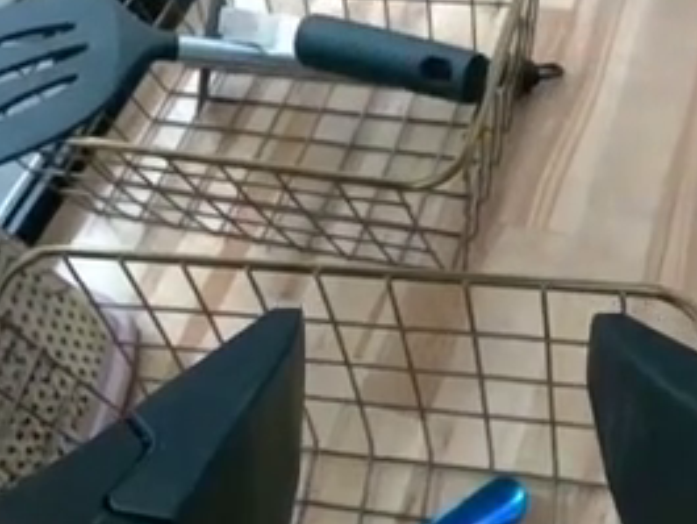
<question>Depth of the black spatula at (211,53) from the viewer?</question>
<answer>17.4 inches</answer>
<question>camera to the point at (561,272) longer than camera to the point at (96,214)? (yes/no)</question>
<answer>no</answer>
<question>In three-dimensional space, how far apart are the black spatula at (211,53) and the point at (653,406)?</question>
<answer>15.4 inches</answer>
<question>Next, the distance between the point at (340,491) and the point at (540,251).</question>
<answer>6.4 inches</answer>
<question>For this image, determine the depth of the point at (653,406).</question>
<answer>3.4 inches</answer>
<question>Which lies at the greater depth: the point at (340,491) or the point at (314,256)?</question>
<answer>the point at (314,256)</answer>
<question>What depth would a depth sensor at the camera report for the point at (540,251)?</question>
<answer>18.0 inches</answer>
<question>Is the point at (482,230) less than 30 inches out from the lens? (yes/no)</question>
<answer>yes</answer>
